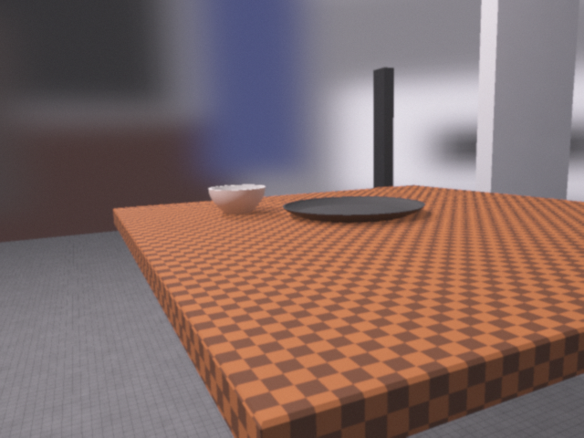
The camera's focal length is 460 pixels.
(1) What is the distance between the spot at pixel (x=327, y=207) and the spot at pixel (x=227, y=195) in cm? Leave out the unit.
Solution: 17
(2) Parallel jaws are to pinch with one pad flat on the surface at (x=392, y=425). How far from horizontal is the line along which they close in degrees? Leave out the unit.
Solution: 0
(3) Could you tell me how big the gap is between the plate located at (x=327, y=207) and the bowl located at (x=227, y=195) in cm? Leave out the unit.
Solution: 4
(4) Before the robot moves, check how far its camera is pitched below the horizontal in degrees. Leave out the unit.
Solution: 9
